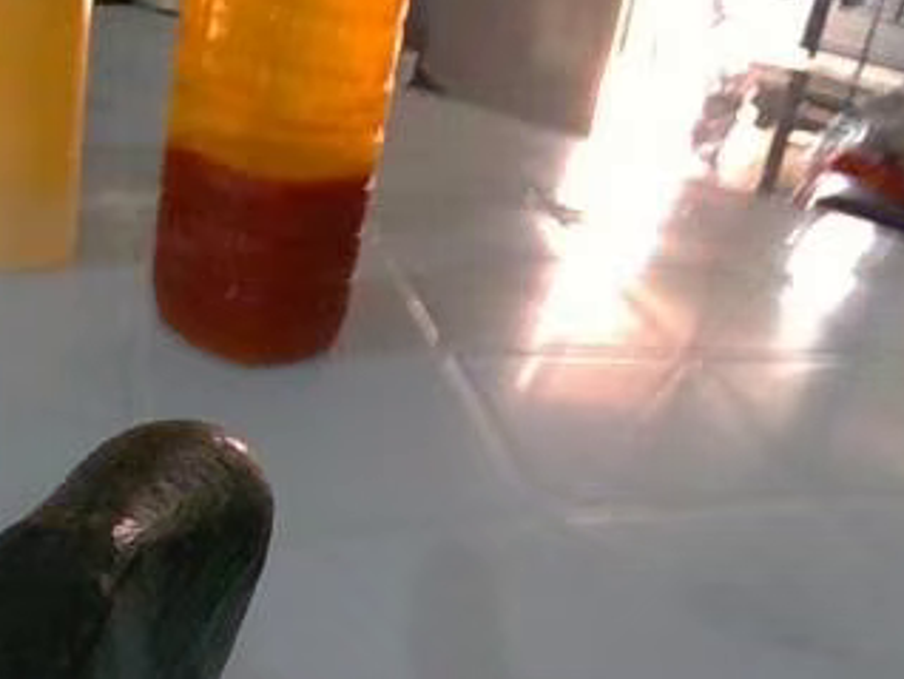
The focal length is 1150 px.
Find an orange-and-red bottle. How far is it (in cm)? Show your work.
Pixel: (288, 55)
Endpoints: (176, 24), (396, 71)
Apparent span = sqrt((396 - 176)**2 + (71 - 24)**2) = 225 px
Real span ~ 6.4 cm
Depth = focal length * real span / apparent span = 1150 * 6.4 / 225 = 32.7 cm
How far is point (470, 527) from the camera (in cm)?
29.8
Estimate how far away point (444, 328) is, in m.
0.42
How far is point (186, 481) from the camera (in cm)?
8.6
